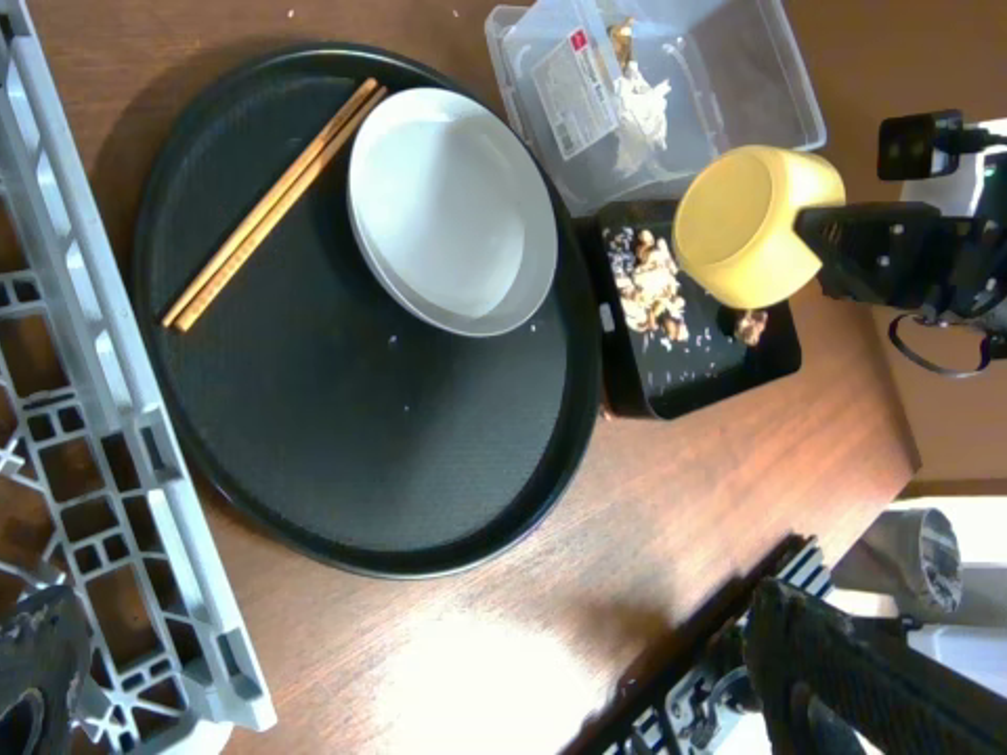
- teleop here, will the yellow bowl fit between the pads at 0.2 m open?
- yes
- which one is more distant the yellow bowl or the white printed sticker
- the white printed sticker
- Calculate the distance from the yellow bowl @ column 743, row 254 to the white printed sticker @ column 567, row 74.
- 0.207 m
